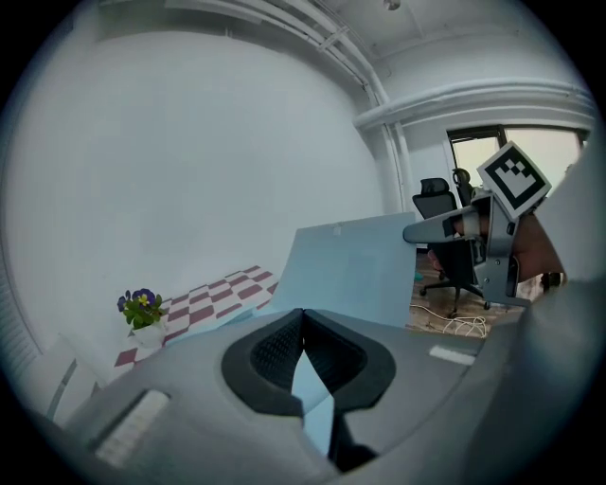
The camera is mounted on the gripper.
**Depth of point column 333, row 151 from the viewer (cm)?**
about 120.6cm

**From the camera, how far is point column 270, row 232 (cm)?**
about 82.2cm

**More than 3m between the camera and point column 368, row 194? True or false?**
false

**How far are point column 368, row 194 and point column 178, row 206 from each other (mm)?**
about 1887mm

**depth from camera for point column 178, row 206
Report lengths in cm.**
about 51.1cm

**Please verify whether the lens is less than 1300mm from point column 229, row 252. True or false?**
true

